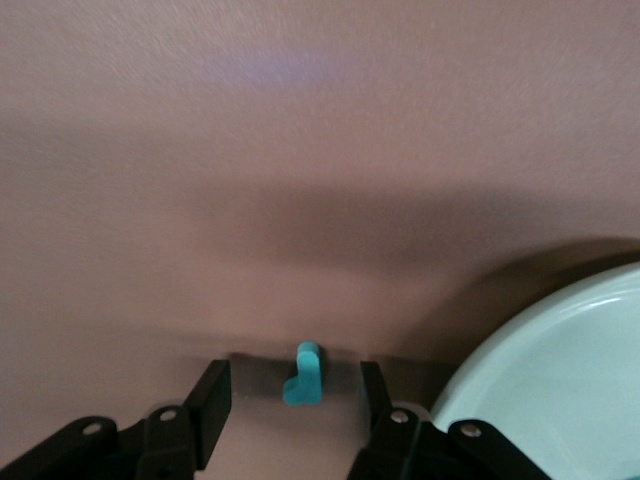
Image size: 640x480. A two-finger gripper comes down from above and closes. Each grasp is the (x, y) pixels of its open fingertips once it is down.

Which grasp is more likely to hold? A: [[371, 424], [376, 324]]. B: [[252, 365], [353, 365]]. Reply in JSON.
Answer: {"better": "B", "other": "misses"}

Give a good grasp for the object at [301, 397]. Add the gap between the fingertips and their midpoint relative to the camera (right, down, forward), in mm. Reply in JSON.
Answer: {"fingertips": [[297, 293], [307, 439]], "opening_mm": 70, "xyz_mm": [-8, 54, 160]}

